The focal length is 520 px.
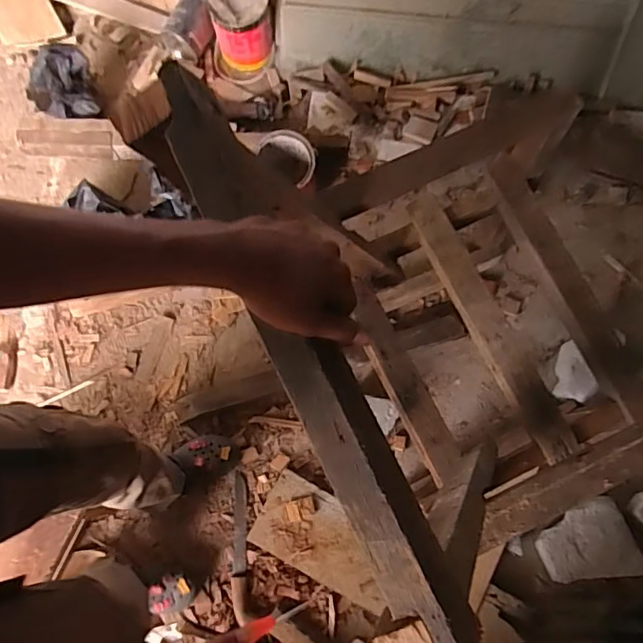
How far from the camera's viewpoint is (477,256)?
1350 millimetres

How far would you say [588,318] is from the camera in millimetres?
967

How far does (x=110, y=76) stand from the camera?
5.209ft

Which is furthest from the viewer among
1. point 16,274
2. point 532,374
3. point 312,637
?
point 312,637

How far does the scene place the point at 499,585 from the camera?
3.649 feet

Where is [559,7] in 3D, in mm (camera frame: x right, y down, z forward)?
(590, -761, 1430)

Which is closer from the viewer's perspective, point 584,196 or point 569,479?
point 569,479

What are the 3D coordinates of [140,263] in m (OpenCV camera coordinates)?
(-0.126, -0.036, 0.369)

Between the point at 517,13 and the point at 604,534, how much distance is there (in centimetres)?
129.0

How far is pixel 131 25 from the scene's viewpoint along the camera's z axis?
1545 millimetres

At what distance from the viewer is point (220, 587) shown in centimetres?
112.8

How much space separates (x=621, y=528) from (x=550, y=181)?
87.2 cm

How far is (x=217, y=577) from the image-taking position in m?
1.14

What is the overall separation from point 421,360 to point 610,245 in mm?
588

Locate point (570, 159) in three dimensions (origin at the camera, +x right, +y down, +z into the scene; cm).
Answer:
(63.9, -40.1, 142.5)

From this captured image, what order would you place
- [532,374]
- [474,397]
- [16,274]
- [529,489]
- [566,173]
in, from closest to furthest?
1. [16,274]
2. [529,489]
3. [532,374]
4. [474,397]
5. [566,173]

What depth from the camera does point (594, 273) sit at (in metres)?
1.38

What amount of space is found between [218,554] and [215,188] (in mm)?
960

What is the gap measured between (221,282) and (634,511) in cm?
119.8

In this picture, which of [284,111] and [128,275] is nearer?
[128,275]

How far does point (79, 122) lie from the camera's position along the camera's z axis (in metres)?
1.42

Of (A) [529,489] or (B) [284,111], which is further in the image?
(B) [284,111]

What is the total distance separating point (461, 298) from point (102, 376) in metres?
0.88
